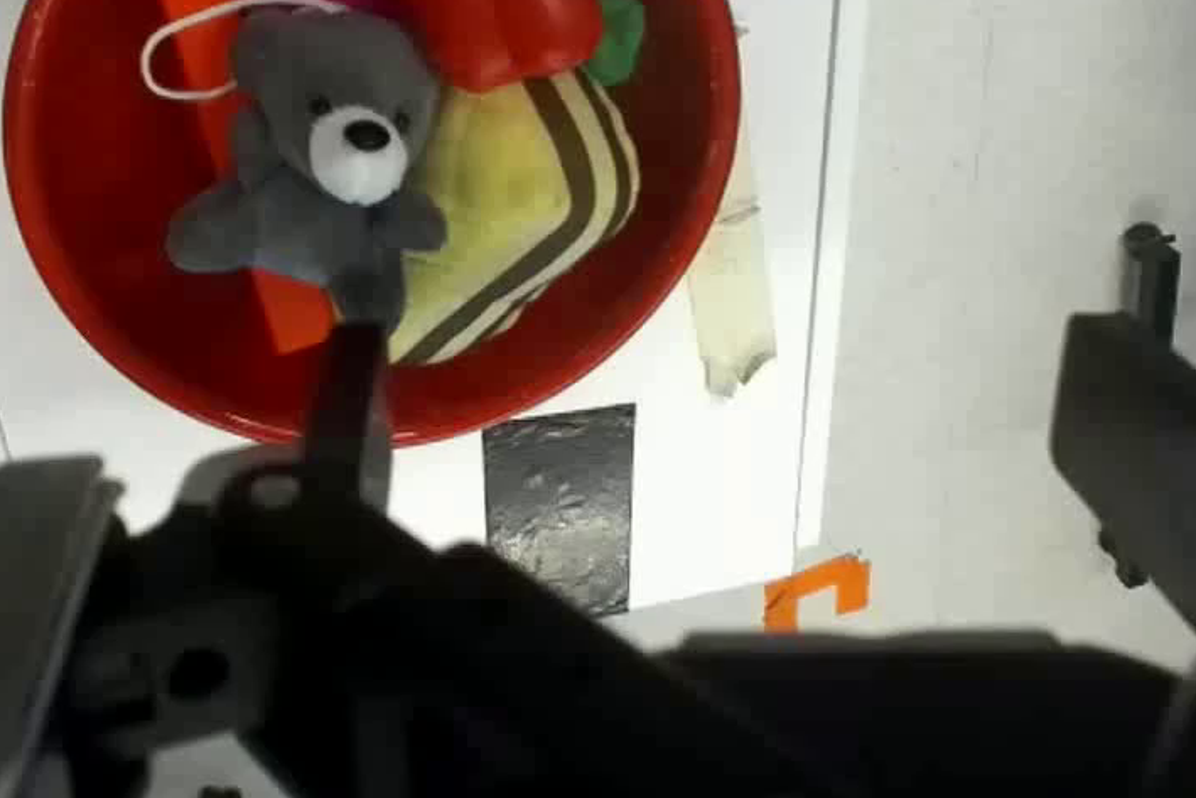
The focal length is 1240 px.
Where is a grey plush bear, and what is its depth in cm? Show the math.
Location: (316, 215)
Endpoints: (293, 277), (375, 17)
Span in pixels = sqrt((375 - 293)^2 + (277 - 17)^2) = 273 px
Physical span ≈ 5.6 cm
Distance from the camera = focal length * physical span / span in pixels = 1240 * 5.6 / 273 = 25.4 cm
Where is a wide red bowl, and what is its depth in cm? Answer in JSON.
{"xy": [107, 156], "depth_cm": 27.7}
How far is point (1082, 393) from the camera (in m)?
0.157
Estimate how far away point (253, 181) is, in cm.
24.8
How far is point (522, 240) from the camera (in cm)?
26.0
